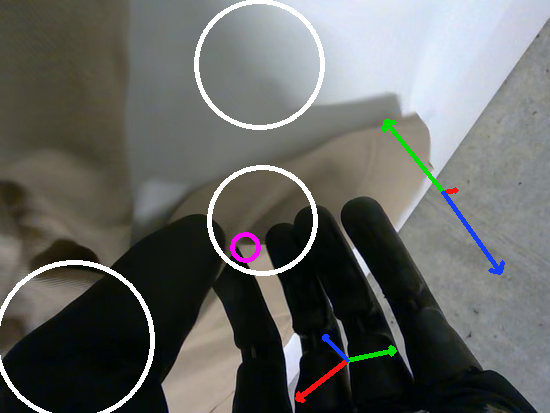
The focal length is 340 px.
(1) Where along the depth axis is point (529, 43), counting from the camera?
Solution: Approx. 389mm
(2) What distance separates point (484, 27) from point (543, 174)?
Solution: Approx. 217mm
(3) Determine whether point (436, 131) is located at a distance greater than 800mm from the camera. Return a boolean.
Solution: False
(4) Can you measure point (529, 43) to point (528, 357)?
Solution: Approx. 396mm
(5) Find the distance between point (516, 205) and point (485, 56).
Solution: Approx. 203mm
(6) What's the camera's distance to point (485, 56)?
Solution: Approx. 335mm
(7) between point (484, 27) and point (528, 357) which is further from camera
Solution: Point (528, 357)
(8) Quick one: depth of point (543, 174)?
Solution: Approx. 406mm
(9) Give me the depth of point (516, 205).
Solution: Approx. 429mm
